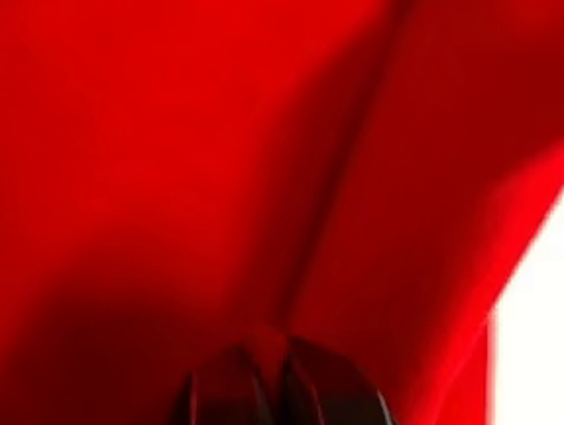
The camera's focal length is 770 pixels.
> I need to know if the point at (54, 278) is closer than 21 cm to the camera.
(1) Yes
(2) No
1
> Checking: how far is the point at (307, 416) from my camera right now?
(1) 7.1 cm
(2) 3.5 cm
1
> Measure how far the point at (266, 424) and the point at (46, 270) are from each other.
(1) 3.5 cm
(2) 5.9 cm
1
